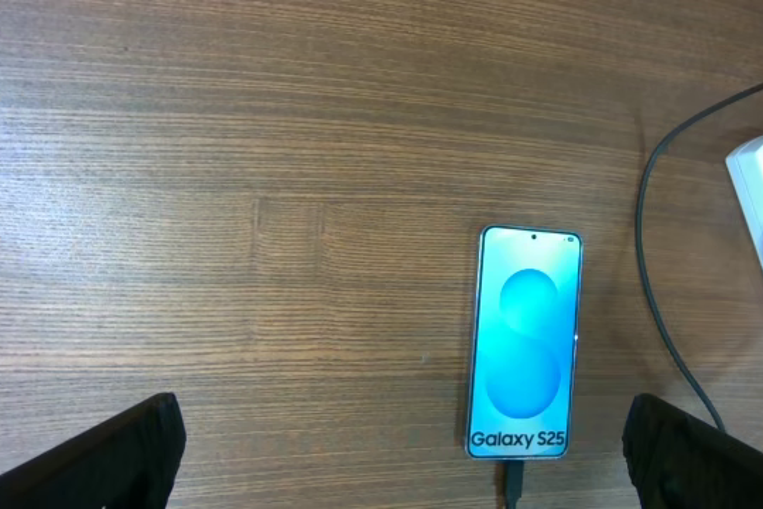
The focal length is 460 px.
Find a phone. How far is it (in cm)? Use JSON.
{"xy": [529, 259], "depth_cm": 29.1}
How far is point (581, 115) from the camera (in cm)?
31.1
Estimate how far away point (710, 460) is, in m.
0.070
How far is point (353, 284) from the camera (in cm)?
27.5
